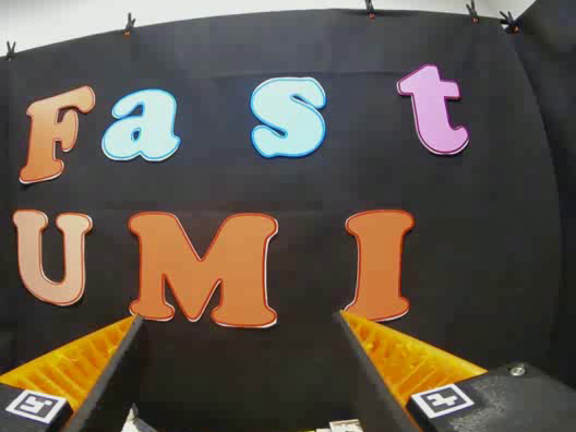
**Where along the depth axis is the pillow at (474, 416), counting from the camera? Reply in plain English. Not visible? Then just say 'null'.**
null

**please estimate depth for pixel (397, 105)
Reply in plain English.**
Looks like 80.5 centimetres.

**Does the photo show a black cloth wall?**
yes

